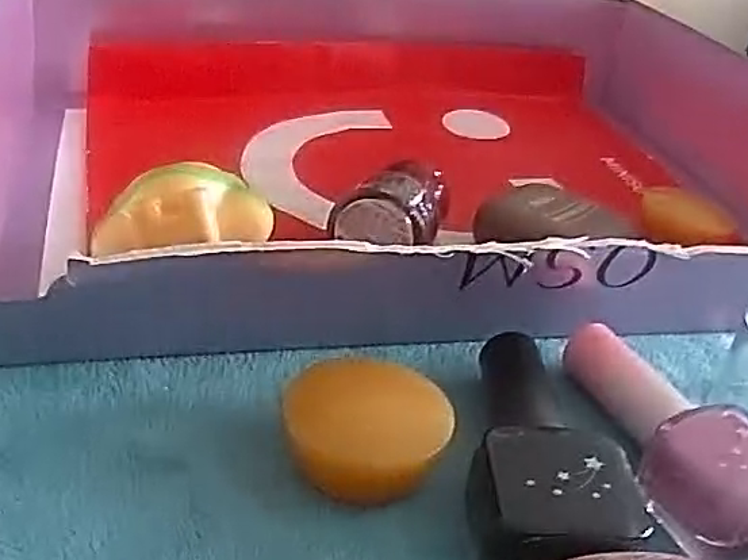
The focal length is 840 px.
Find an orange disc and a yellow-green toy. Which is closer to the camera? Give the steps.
Orange disc: at (367, 430), depth ≈ 17.5 cm
Yellow-green toy: at (184, 207), depth ≈ 20.1 cm
Comparison: 17.5 < 20.1
Answer: orange disc
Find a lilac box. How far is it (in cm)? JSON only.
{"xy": [407, 322], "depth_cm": 21.8}
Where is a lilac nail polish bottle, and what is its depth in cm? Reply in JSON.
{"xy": [718, 478], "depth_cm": 17.0}
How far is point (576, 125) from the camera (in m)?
0.38
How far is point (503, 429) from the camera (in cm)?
17.7
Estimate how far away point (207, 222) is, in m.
0.20
